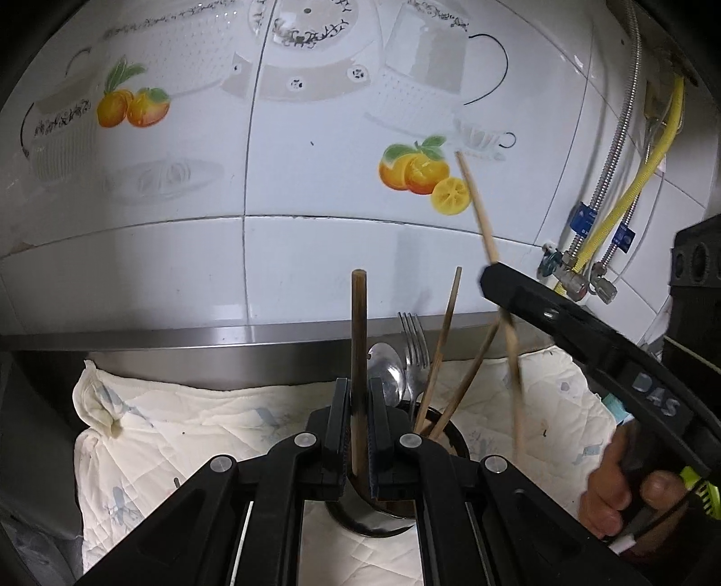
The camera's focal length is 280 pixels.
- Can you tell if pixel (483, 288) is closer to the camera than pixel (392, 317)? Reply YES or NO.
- YES
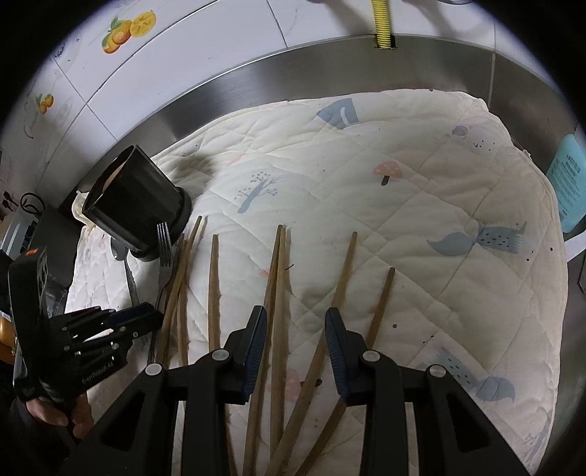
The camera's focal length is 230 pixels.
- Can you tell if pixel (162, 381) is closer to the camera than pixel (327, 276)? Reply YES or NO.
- YES
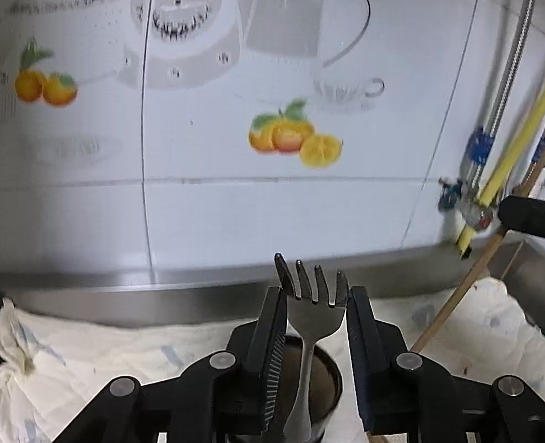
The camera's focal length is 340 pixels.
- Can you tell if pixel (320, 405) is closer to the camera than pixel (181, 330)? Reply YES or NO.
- YES
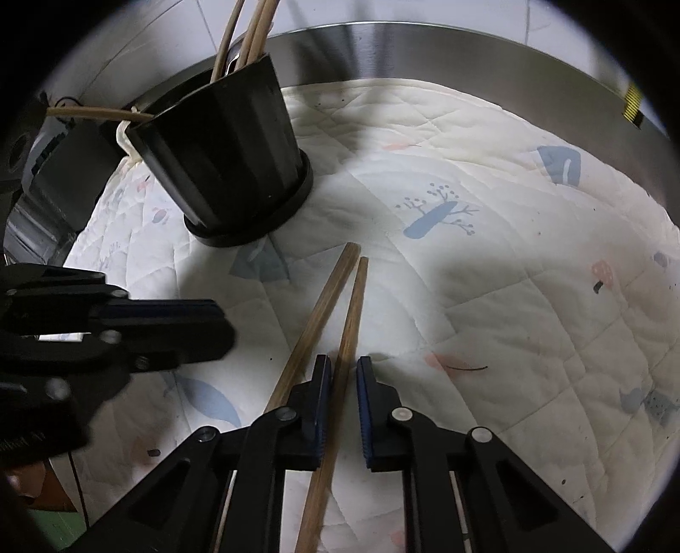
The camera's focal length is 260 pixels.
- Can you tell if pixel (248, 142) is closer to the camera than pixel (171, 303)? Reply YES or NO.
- NO
